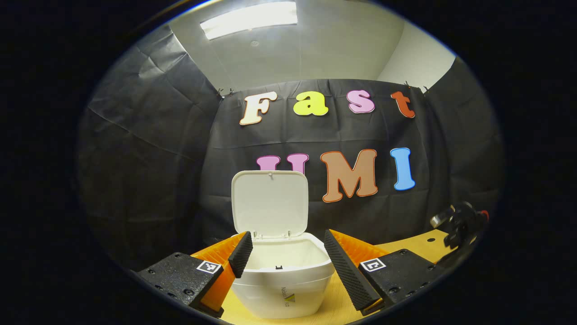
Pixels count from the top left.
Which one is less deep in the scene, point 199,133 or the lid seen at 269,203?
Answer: the lid seen at 269,203
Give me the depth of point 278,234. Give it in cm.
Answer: 31.5 cm
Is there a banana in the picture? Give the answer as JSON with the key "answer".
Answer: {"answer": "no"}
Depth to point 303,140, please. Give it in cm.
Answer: 78.7 cm
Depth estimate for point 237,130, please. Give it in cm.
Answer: 89.6 cm
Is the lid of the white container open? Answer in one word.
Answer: Yes
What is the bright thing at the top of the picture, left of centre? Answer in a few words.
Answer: a ceiling light
